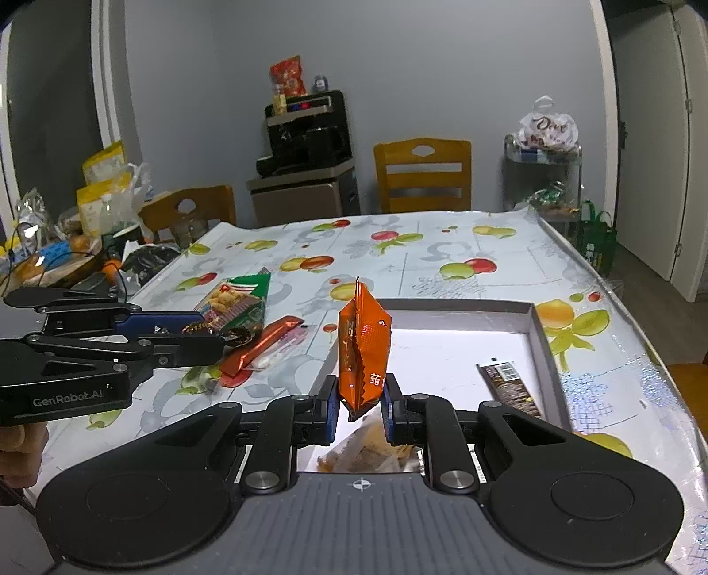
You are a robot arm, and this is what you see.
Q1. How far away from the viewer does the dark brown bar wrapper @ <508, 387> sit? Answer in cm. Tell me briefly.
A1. The dark brown bar wrapper @ <508, 387> lies at roughly 25 centimetres from the camera.

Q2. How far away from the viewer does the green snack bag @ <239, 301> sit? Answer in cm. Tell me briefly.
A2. The green snack bag @ <239, 301> lies at roughly 33 centimetres from the camera.

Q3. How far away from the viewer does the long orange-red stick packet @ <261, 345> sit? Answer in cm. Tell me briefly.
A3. The long orange-red stick packet @ <261, 345> lies at roughly 37 centimetres from the camera.

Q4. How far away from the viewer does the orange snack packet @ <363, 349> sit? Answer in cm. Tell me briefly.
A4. The orange snack packet @ <363, 349> lies at roughly 12 centimetres from the camera.

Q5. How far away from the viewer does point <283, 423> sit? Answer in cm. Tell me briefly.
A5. Point <283, 423> lies at roughly 8 centimetres from the camera.

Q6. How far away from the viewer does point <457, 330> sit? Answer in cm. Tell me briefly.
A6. Point <457, 330> lies at roughly 35 centimetres from the camera.

